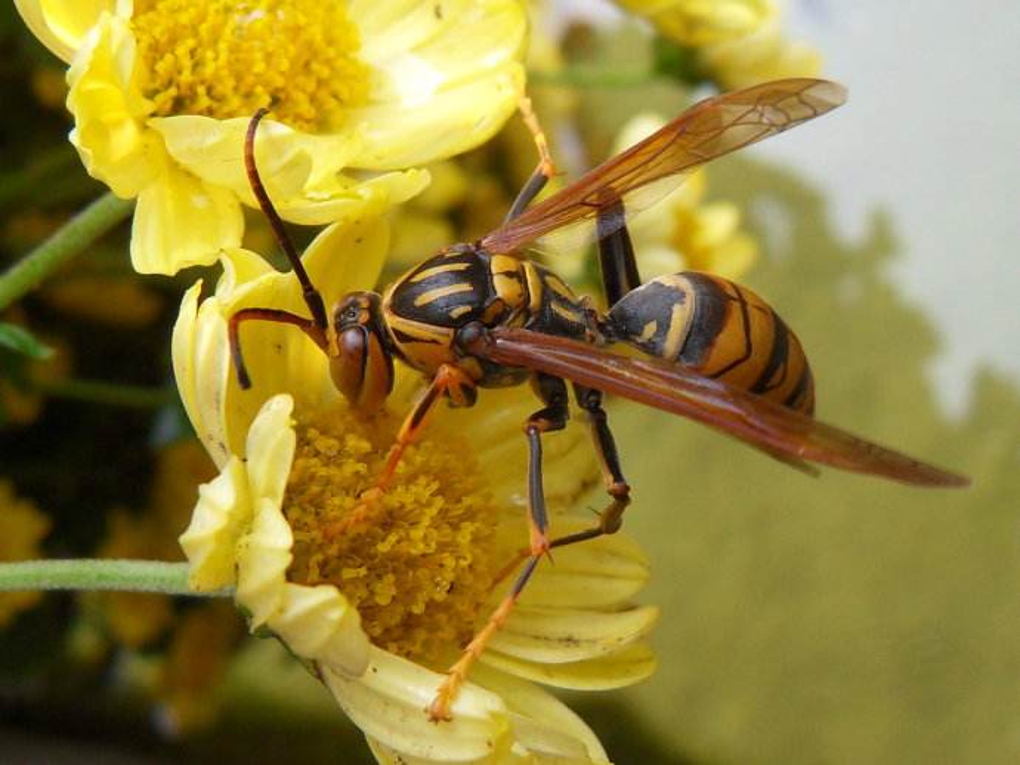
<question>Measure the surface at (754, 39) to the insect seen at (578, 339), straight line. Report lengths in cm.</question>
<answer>2.2 cm</answer>
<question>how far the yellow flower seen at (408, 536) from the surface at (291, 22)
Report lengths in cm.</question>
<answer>2.0 cm</answer>
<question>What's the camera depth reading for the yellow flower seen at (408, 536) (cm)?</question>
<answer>7.3 cm</answer>
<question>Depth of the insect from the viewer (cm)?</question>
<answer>7.6 cm</answer>
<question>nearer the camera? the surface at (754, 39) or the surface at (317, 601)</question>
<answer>the surface at (317, 601)</answer>
